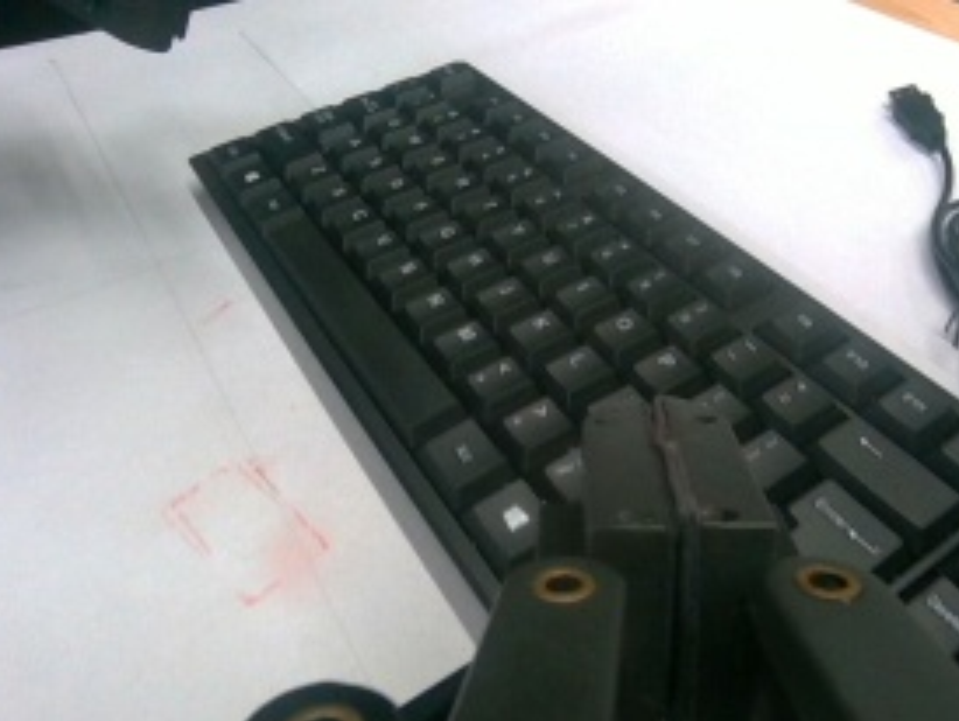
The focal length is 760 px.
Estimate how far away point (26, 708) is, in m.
0.165
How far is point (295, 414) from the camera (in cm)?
22.2
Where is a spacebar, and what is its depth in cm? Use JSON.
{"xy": [414, 397], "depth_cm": 20.0}
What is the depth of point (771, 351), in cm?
20.4
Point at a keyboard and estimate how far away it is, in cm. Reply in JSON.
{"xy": [505, 288], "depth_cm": 22.6}
